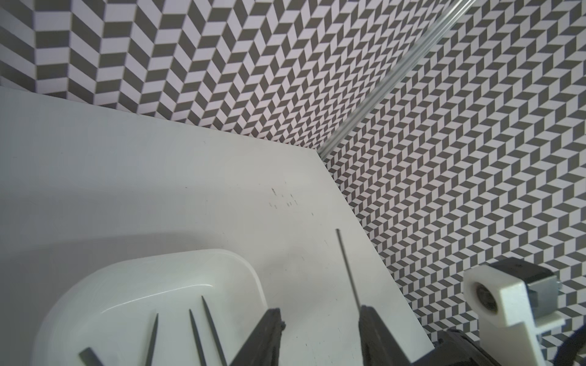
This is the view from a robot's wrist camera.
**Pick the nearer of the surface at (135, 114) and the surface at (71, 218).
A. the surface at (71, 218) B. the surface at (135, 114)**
A

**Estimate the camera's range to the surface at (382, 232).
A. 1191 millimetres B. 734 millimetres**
B

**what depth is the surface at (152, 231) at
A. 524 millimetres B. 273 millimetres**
B

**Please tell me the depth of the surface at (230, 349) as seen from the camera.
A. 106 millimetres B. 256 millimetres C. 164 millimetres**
B

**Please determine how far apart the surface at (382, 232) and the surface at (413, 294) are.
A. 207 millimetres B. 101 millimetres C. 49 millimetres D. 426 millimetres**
A

